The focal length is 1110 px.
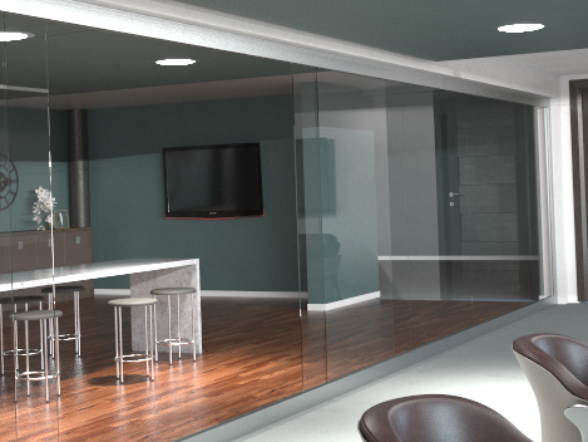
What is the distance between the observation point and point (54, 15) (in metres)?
4.26

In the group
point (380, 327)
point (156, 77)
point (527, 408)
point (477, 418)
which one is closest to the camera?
point (477, 418)

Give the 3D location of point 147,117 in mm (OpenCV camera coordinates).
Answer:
(-1722, -1216, 13010)

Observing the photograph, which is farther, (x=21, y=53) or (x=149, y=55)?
(x=149, y=55)

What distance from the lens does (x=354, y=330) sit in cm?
667

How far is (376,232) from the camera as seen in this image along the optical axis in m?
6.99

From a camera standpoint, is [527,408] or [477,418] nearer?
[477,418]

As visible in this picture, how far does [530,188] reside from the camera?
1007 centimetres

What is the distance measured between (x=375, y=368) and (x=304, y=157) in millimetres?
1521

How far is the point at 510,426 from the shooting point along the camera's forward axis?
7.56 feet

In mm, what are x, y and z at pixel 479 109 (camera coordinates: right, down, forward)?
(1479, -885, 8825)

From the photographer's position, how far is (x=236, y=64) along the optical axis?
7.39 m

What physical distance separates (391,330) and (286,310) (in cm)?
383

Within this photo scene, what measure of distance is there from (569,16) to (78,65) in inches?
125

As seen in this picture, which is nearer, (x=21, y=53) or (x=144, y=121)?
(x=21, y=53)

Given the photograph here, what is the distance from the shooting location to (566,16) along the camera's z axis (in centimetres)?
570

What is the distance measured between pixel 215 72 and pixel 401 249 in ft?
6.01

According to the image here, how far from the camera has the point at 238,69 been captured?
25.3 feet

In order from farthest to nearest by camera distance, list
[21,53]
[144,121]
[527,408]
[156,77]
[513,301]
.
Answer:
[144,121] > [513,301] > [156,77] > [527,408] > [21,53]

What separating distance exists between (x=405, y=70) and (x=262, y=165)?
503 centimetres

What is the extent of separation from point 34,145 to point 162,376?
339cm

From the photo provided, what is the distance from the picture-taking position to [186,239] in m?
12.8

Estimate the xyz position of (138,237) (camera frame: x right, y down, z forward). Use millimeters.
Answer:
(-1833, 196, 13137)
